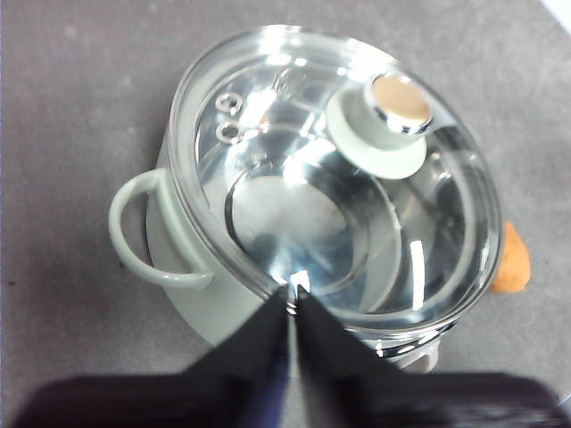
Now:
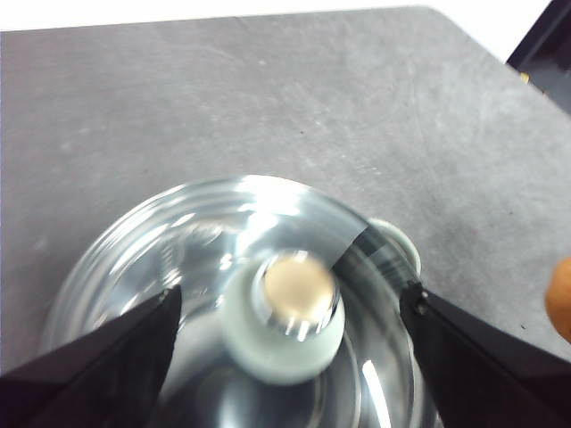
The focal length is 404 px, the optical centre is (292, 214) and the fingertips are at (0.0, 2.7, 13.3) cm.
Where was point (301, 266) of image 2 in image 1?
[404, 86]
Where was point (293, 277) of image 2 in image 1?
[396, 92]
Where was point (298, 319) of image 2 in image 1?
[397, 120]
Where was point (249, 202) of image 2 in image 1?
[345, 68]
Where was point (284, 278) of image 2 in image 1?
[389, 90]
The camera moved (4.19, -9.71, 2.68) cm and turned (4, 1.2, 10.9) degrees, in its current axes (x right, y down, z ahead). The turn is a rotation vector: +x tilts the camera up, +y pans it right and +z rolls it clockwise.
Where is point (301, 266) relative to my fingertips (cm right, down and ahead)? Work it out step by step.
Match in image 1: (404, 86)
Lens distortion: small
Corrected for the turn = (404, 86) rotated by (-4, -1.2, -10.9) degrees = (370, 99)
Disparity in y = 99 - 266 = -167 px
Pixels from centre = 99 - 214 = -115 px
Depth = (focal length * move down - pixels from centre * move ahead) / disparity = (404 * (-9.71) - (-115) * 2.68) / (-167) = (-3922.84 - (-308.2)) / (-167) = -3614.64 / (-167) = 21.6 cm
Right of the camera = (x - centre x) * depth / focal length = (301 - 292) * 21.6 / 404 = 0.5 cm
Down from the camera = (y - centre y) * depth / focal length = (266 - 214) * 21.6 / 404 = 2.8 cm
Offset = (right, down, depth) - fingertips = (0.5, 2.8, 21.6) - (0.0, 2.7, 13.3) = (0.5, 0.1, 8.3) cm
Between the fingers? no
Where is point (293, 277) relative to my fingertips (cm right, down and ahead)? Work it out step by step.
Match in image 1: (396, 92)
Lens distortion: small
Corrected for the turn = (396, 92) rotated by (-4, -1.2, -10.9) degrees = (363, 106)
Disparity in y = 106 - 277 = -171 px
Pixels from centre = 106 - 214 = -108 px
Depth = (focal length * move down - pixels from centre * move ahead) / disparity = (404 * (-9.71) - (-108) * 2.68) / (-171) = (-3922.84 - (-289.44)) / (-171) = -3633.4 / (-171) = 21.2 cm
Right of the camera = (x - centre x) * depth / focal length = (293 - 292) * 21.2 / 404 = 0.1 cm
Down from the camera = (y - centre y) * depth / focal length = (277 - 214) * 21.2 / 404 = 3.3 cm
Offset = (right, down, depth) - fingertips = (0.1, 3.3, 21.2) - (0.0, 2.7, 13.3) = (0.1, 0.6, 7.9) cm
Between the fingers? no
